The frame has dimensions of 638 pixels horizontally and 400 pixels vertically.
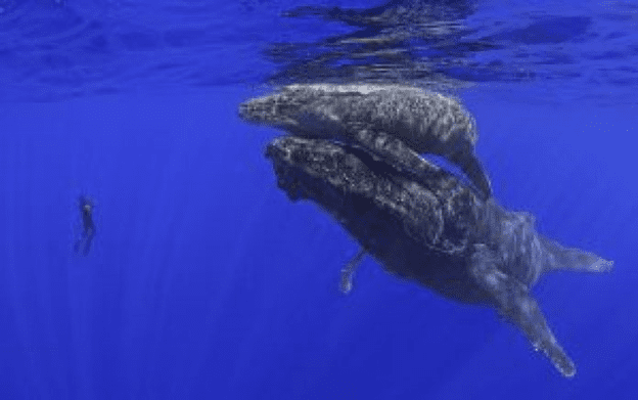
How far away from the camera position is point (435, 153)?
8.92 meters

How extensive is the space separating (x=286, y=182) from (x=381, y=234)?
4.85 feet

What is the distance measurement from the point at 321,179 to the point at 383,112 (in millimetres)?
1126

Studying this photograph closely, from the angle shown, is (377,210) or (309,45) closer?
(377,210)

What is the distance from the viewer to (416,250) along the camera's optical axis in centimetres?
884

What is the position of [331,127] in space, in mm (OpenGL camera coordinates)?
(156, 887, -7914)

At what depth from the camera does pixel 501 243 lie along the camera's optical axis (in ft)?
34.5

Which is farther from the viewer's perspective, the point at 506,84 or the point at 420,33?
the point at 506,84

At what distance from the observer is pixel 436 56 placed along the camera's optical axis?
20.5m

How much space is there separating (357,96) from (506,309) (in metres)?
4.21

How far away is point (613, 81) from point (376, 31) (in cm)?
1563

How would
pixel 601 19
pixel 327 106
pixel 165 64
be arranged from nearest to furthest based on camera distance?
pixel 327 106
pixel 601 19
pixel 165 64

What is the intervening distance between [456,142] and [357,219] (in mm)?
1659

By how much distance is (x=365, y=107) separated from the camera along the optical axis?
312 inches

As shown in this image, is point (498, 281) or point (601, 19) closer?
point (498, 281)

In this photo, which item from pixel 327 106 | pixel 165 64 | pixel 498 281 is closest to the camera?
pixel 327 106

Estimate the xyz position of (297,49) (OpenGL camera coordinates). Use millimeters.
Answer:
(-683, 4669, -20125)

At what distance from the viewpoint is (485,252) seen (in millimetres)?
9672

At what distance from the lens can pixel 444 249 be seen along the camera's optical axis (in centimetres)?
900

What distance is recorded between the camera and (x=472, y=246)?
9523 mm

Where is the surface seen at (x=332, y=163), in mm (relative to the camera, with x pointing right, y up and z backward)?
(168, 449, -7895)

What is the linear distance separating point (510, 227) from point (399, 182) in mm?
3742

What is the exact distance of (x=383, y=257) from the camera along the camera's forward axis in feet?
30.4
